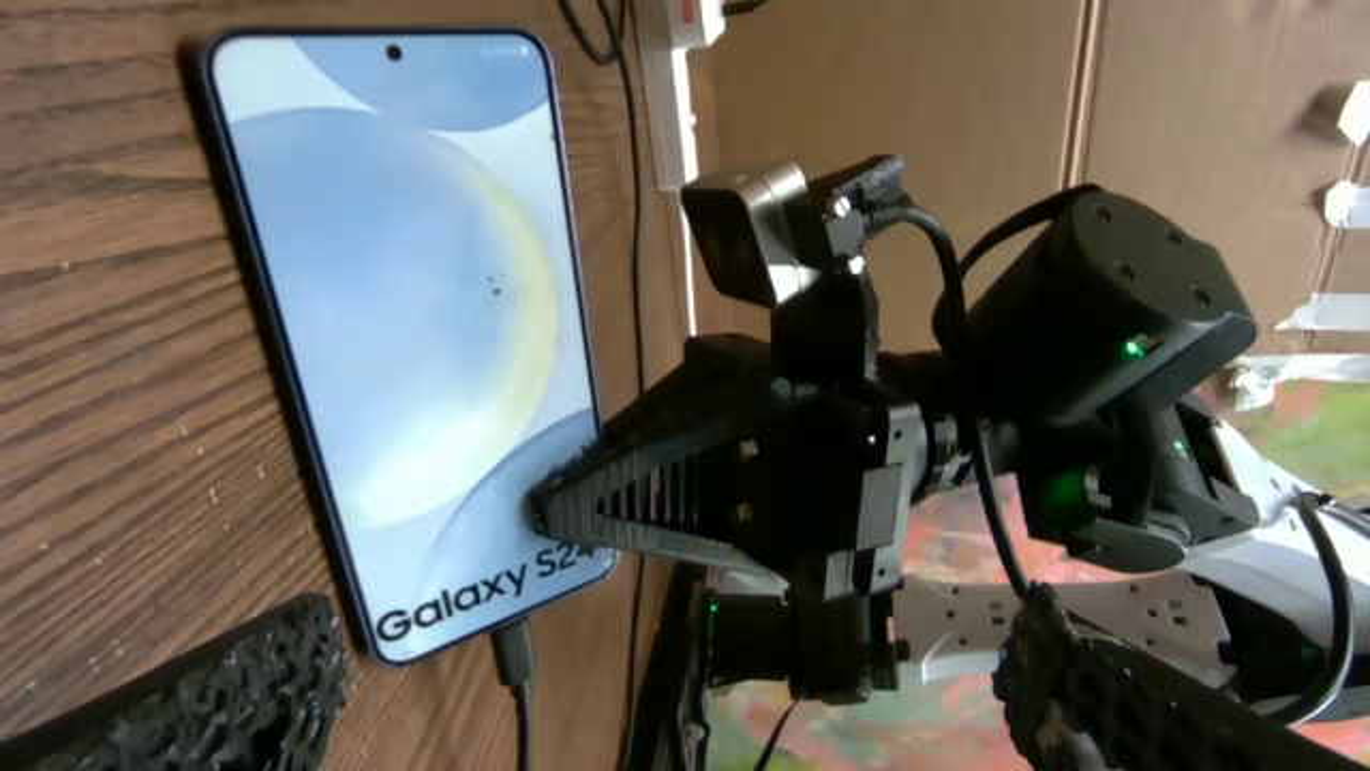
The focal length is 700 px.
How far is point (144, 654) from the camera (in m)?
0.13
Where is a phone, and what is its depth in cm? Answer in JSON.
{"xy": [388, 150], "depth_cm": 15.9}
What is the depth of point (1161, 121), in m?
0.81
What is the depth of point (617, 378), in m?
0.42
